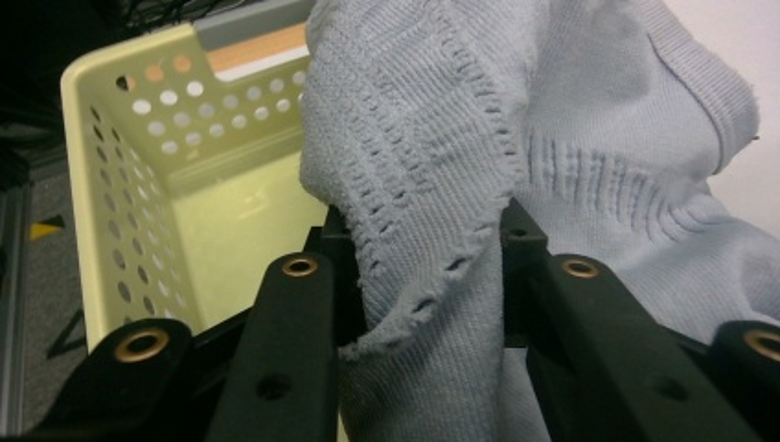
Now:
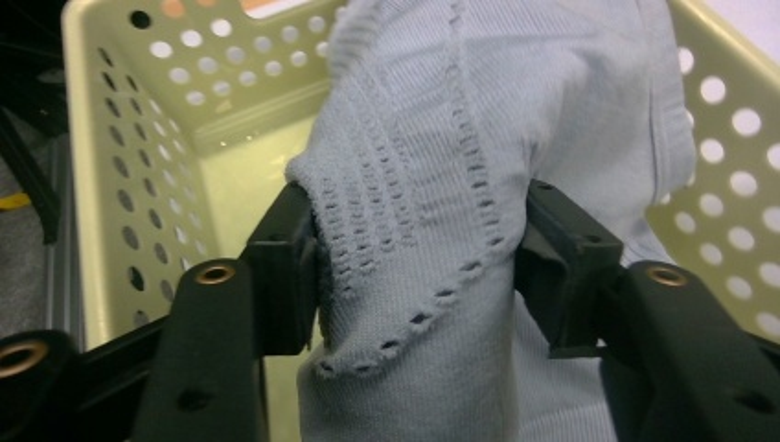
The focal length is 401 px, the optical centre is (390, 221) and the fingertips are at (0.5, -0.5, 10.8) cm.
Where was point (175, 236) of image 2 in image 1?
[153, 262]
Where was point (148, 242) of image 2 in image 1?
[132, 264]
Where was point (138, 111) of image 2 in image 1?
[121, 158]
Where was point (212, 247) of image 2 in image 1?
[184, 275]
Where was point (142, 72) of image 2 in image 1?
[124, 126]
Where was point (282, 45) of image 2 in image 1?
[247, 102]
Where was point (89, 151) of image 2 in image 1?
[85, 189]
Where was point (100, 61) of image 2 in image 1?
[91, 116]
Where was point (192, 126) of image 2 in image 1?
[165, 171]
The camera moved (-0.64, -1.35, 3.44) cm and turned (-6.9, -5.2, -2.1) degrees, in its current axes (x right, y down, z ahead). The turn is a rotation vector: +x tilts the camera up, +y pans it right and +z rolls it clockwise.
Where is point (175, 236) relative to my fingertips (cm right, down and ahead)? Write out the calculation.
In image 1: (153, 262)
Lens distortion: small
Corrected for the turn = (153, 262) rotated by (6.9, 5.2, 2.1) degrees = (200, 205)
Parallax in y = 205 - 236 = -31 px
Pixels from centre = 205 - 221 = -16 px
Depth = (focal length * move down - pixels from centre * move ahead) / parallax = (401 * (-1.35) - (-16) * 3.44) / (-31) = (-541.35 - (-55.04)) / (-31) = -486.31 / (-31) = 15.7 cm
Right of the camera = (x - centre x) * depth / focal length = (175 - 390) * 15.7 / 401 = -8.4 cm
Down from the camera = (y - centre y) * depth / focal length = (236 - 221) * 15.7 / 401 = 0.6 cm
From the fingertips = (right, down, depth) - fingertips = (-8.4, 0.6, 15.7) - (0.5, -0.5, 10.8) = (-8.9, 1.1, 4.9) cm
Between the fingers? no
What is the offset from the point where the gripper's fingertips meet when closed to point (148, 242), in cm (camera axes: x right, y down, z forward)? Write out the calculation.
In image 1: (132, 264)
Lens distortion: small
Corrected for the turn = (132, 264) rotated by (6.9, 5.2, 2.1) degrees = (181, 206)
Parallax in y = 206 - 242 = -36 px
Pixels from centre = 206 - 221 = -15 px
Depth = (focal length * move down - pixels from centre * move ahead) / parallax = (401 * (-1.35) - (-15) * 3.44) / (-36) = (-541.35 - (-51.6)) / (-36) = -489.75 / (-36) = 13.6 cm
Right of the camera = (x - centre x) * depth / focal length = (148 - 390) * 13.6 / 401 = -8.2 cm
Down from the camera = (y - centre y) * depth / focal length = (242 - 221) * 13.6 / 401 = 0.7 cm
From the fingertips = (right, down, depth) - fingertips = (-8.2, 0.7, 13.6) - (0.5, -0.5, 10.8) = (-8.7, 1.2, 2.8) cm
Between the fingers? no
